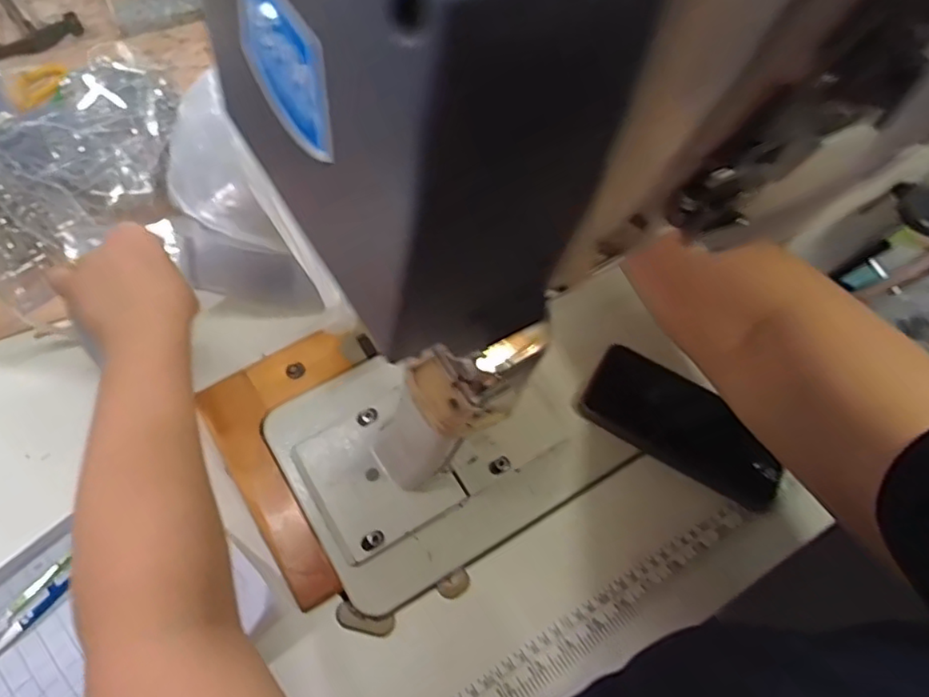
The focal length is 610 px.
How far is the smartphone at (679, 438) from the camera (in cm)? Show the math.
Edges: (592, 374), (781, 478)
True span parallel to the image plane: about 17.6 cm
Span in pixels = sqrt((781 - 592)^2 + (478 - 374)^2) = 216 px
Distance = focal length * true span / span in pixels = 610 * 17.6 / 216 = 49.7 cm
